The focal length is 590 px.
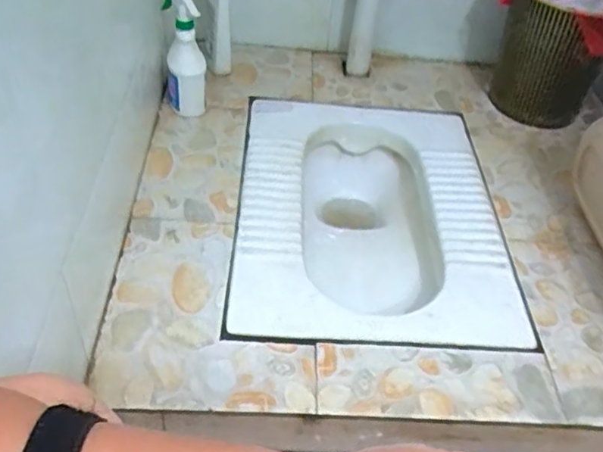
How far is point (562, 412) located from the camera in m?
0.721

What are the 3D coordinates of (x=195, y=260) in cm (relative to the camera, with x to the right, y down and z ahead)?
(-14.7, 4.8, 82.8)

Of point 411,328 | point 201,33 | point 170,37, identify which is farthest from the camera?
point 201,33

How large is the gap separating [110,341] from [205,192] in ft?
0.941

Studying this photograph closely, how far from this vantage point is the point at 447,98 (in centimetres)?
116.6

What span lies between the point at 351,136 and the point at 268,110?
16.4cm

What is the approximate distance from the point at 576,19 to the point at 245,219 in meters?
0.651

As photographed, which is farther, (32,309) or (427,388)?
(427,388)

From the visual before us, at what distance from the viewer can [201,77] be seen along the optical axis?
1034mm

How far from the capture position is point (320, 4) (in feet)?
3.845

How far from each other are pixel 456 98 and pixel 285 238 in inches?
20.72

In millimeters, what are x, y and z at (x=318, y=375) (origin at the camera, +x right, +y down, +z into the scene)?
(21, 180, 724)

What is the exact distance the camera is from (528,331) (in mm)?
796

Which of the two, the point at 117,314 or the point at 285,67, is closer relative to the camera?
the point at 117,314

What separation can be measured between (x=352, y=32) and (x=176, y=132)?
423 millimetres

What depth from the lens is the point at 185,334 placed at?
74.2cm

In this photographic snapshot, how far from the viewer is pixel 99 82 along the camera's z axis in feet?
2.201

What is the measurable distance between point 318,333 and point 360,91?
1.908 ft

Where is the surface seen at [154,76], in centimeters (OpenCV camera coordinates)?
(-25.0, -25.6, 100.2)

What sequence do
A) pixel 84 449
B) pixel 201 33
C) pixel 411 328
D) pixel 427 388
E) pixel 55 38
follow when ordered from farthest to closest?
pixel 201 33, pixel 411 328, pixel 427 388, pixel 55 38, pixel 84 449

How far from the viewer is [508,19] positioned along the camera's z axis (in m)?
1.066

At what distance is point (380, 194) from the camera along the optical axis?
1181 mm

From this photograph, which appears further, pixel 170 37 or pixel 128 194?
pixel 170 37
